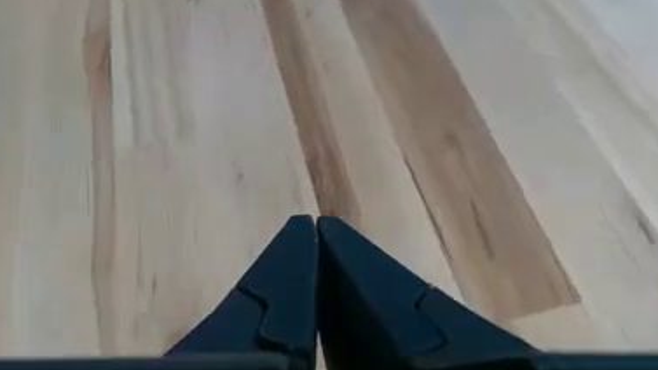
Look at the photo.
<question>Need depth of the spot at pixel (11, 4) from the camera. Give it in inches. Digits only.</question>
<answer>12.4</answer>
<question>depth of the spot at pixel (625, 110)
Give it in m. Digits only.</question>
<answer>0.281</answer>
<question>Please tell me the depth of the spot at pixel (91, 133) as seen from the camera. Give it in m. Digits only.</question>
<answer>0.266</answer>
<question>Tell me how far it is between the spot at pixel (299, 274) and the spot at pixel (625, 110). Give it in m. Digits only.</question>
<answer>0.253</answer>
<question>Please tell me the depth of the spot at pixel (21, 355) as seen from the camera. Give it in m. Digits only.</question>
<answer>0.208</answer>
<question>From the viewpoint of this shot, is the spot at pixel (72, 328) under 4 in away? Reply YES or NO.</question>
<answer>NO.</answer>
